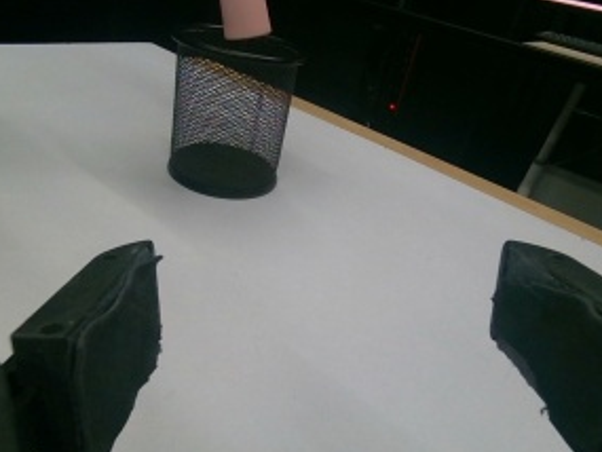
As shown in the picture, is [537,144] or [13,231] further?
[537,144]

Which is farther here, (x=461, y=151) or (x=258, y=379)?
(x=461, y=151)

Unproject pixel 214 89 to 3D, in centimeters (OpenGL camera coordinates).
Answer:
(-5.4, 8.5, -28.7)

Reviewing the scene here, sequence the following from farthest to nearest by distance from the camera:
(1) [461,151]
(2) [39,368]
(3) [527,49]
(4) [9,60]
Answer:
(1) [461,151]
(3) [527,49]
(4) [9,60]
(2) [39,368]

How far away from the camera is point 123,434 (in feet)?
0.524

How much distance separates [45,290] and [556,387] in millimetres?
211

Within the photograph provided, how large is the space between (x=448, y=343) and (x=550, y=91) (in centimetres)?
153.1

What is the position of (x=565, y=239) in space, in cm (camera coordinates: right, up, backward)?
(21.9, -1.2, -38.5)

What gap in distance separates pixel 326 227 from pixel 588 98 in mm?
1525

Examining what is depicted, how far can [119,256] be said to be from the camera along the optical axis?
0.085 metres

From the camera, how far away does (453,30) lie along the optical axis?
1117 millimetres

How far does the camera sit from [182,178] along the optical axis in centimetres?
32.3

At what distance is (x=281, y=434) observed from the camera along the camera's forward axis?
17.3 centimetres

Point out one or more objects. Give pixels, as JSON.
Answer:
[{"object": "black mesh cup", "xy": [227, 127]}]

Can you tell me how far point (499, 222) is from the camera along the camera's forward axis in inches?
15.23

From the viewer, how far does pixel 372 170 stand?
0.431 metres

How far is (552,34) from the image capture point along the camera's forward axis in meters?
1.396

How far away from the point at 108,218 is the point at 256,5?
16.4 cm
